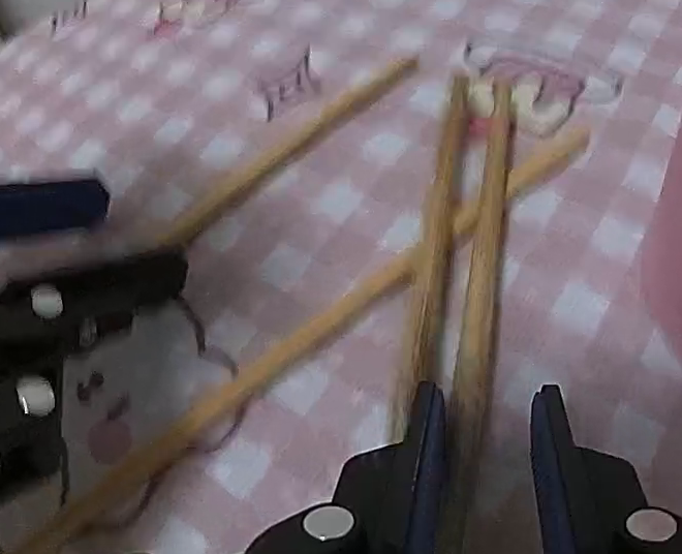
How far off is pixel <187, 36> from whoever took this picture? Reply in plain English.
Pixel <187, 36> lies at roughly 0.244 metres from the camera.
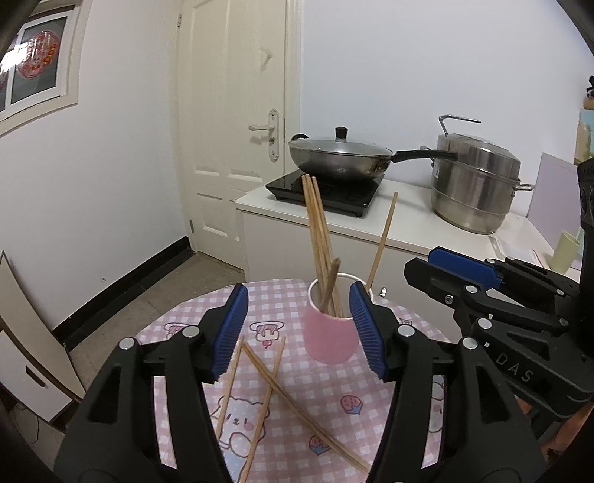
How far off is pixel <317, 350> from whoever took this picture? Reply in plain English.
Pixel <317, 350> lies at roughly 0.277 metres from the camera.
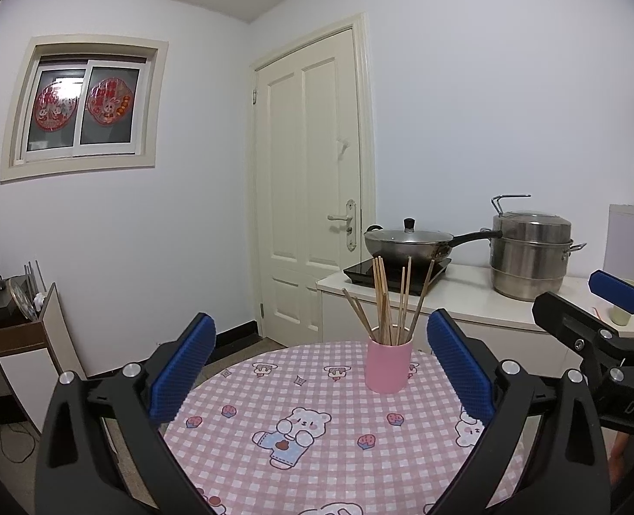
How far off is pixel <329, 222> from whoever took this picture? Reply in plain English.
Pixel <329, 222> lies at roughly 1.414 metres from the camera.
